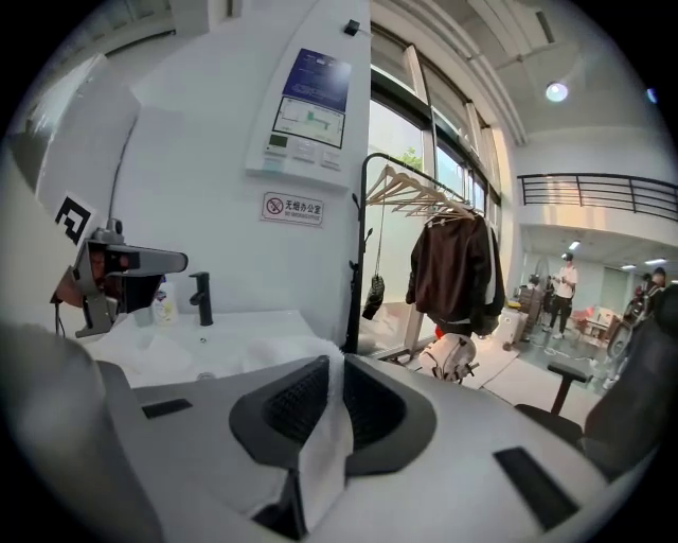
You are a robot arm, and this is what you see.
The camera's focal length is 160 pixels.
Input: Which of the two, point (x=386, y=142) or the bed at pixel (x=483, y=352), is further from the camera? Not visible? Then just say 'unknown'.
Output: unknown
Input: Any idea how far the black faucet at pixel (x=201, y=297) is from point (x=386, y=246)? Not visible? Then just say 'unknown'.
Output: ~1.045 meters
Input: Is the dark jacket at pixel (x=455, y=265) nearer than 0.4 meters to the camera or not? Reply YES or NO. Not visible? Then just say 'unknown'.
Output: NO
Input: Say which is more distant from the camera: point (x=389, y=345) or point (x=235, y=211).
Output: Point (x=389, y=345) is the more distant one.
